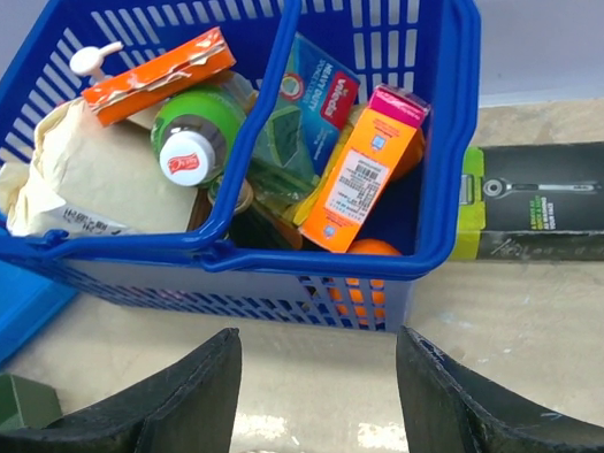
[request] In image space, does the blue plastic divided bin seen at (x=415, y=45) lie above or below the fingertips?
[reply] In the image, the blue plastic divided bin seen at (x=415, y=45) is above the fingertips.
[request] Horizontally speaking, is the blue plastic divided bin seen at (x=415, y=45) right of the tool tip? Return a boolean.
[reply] true
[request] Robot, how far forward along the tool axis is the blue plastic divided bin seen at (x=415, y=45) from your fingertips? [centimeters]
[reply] Around 34.7 centimetres forward.
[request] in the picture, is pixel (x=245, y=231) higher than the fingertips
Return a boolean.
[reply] True.
